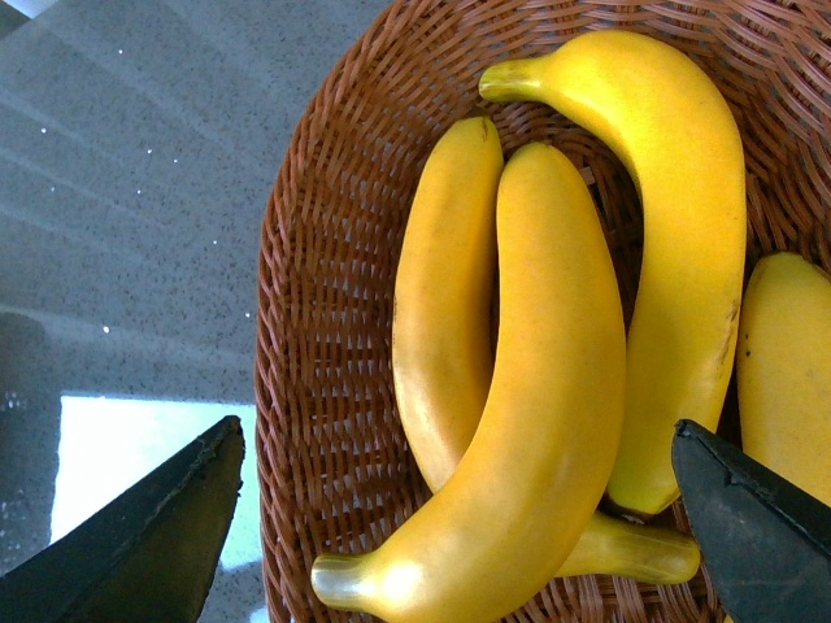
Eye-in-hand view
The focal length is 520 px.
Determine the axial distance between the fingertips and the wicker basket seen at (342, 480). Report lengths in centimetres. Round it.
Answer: 8
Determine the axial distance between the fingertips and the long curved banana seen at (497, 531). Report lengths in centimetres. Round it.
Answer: 2
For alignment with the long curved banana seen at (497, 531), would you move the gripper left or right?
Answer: right
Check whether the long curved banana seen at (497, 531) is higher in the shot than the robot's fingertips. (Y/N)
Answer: N.
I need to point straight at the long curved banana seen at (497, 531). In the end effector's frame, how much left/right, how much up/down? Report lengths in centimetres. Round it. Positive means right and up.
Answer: 1, -5
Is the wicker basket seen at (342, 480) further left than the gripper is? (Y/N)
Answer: Y.
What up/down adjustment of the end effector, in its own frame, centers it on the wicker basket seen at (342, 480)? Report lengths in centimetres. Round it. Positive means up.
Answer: -10
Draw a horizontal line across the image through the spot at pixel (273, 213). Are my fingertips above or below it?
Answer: Below.
